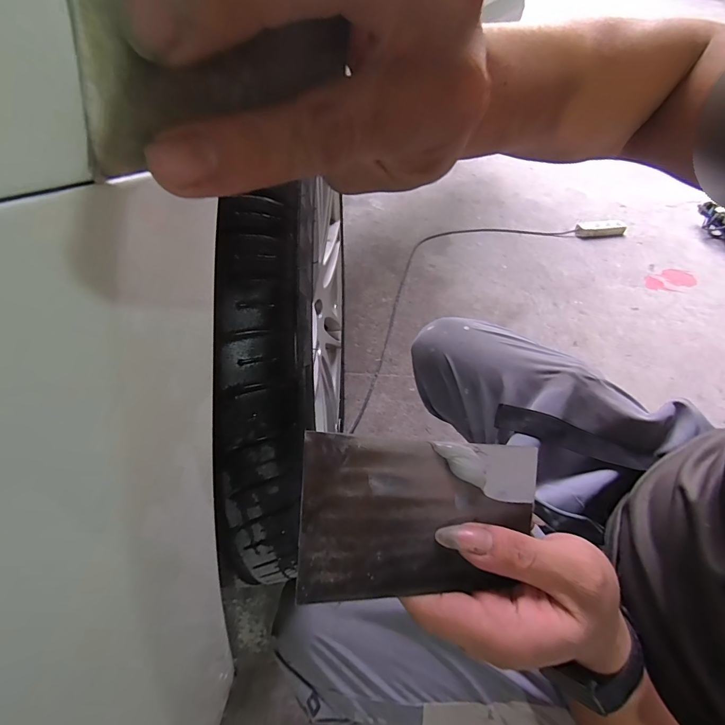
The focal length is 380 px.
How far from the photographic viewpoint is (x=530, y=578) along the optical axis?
18.3 cm

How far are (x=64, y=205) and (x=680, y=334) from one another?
132.1cm

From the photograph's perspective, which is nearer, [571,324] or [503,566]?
[503,566]

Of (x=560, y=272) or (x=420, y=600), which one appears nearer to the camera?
(x=420, y=600)

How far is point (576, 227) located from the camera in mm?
1313

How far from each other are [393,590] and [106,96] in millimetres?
201

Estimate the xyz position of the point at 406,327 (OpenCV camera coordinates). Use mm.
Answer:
(121, -95, 1028)

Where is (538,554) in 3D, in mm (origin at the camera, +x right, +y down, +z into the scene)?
(86, 93, 183)

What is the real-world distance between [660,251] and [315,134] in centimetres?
151.1

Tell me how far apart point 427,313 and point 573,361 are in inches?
23.47

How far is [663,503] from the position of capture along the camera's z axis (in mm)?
340

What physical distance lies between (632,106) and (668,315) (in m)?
1.063

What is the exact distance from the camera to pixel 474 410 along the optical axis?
1.708 ft

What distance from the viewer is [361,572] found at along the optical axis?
0.173m

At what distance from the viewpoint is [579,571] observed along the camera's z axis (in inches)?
7.06

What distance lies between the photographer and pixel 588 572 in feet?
0.589

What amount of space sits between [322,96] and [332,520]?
16.4 cm

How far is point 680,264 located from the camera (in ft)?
3.895

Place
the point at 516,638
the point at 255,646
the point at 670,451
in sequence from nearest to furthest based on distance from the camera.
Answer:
the point at 516,638, the point at 670,451, the point at 255,646

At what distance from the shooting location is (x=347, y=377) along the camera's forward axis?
925 mm

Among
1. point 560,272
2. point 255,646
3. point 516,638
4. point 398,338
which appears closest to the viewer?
point 516,638

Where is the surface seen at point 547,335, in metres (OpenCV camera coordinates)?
(0.498, -0.074, 1.016)

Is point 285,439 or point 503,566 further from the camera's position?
point 285,439
